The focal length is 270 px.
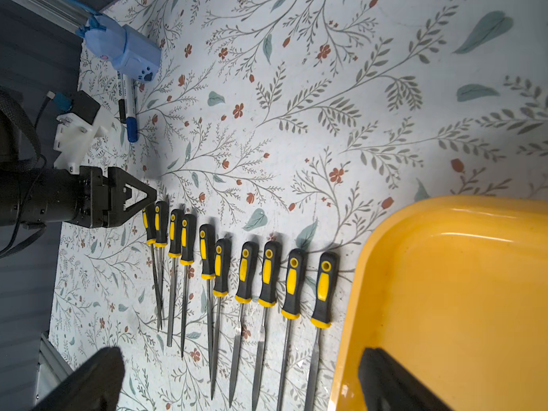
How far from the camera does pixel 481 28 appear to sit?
208mm

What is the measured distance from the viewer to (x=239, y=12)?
33.2 centimetres

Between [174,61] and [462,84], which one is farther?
[174,61]

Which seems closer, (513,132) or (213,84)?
(513,132)

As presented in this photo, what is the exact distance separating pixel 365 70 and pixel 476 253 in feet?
0.53

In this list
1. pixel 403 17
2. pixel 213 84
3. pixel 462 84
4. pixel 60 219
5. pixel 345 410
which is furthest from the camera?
pixel 213 84

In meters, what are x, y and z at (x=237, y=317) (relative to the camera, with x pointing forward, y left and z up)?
(0.294, 0.043, -0.118)

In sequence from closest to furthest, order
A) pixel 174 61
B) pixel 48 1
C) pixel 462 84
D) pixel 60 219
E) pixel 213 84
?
pixel 462 84, pixel 60 219, pixel 213 84, pixel 174 61, pixel 48 1

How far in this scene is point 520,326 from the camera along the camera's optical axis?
18.1cm

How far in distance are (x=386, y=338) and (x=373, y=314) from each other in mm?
28

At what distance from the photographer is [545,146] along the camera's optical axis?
0.613 feet

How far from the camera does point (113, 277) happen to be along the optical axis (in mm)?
438

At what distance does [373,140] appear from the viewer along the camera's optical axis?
238 millimetres

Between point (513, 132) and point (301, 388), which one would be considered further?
point (301, 388)

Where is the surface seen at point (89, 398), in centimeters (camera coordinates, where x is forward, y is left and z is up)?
(6.9, 5.3, -5.2)

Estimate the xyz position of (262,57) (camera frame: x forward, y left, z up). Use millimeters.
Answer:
(307, 15, 158)

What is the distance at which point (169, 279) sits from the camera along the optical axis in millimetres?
361

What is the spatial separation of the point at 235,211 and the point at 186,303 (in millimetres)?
138

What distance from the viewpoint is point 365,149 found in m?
0.24

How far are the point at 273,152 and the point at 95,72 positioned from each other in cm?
50.5

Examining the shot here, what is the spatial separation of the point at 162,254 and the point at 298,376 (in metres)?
0.24

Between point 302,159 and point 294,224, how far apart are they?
6.1cm

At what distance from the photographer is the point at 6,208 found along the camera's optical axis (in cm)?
22.8
